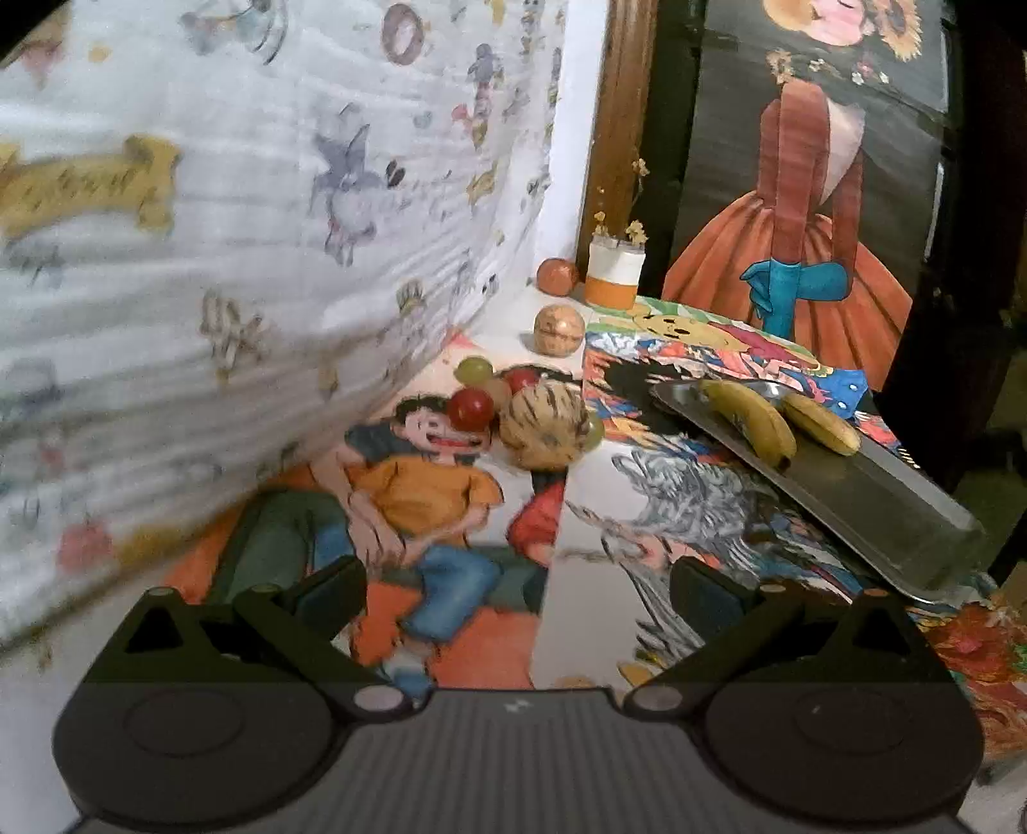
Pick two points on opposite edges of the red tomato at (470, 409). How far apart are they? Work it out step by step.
Physical size ≈ 2.9 cm
Endpoints: (470, 387), (470, 432)
Size in the image = 432 - 387 = 45 px
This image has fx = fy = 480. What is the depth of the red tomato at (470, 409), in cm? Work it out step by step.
Distance from the camera = focal length · physical size / size in the image = 480 · 2.9 / 45 = 30.9 cm
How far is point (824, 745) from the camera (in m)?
0.041
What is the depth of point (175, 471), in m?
0.133
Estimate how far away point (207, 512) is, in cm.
15.6
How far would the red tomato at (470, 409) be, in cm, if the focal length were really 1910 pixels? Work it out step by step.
Distance from the camera = focal length · physical size / size in the image = 1910 · 2.9 / 45 = 123.1 cm
